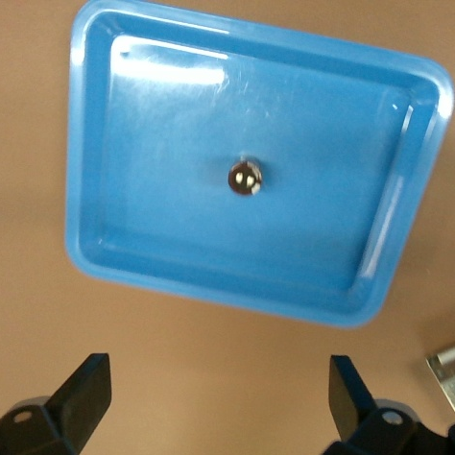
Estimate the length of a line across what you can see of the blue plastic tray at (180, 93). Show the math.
Actual size ≈ 33.1 cm
Edges: (70, 129), (420, 199)
Apparent size = √((420 − 70)² + (199 − 129)²) = 357 px
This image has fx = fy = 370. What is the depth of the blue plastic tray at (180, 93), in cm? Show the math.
Depth = focal length × actual size / apparent size = 370 × 33.1 / 357 = 34.3 cm
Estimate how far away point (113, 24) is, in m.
0.324
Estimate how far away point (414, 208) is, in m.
0.349
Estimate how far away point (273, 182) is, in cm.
37.7
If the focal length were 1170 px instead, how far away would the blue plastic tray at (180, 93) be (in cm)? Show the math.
Depth = focal length × actual size / apparent size = 1170 × 33.1 / 357 = 108.5 cm
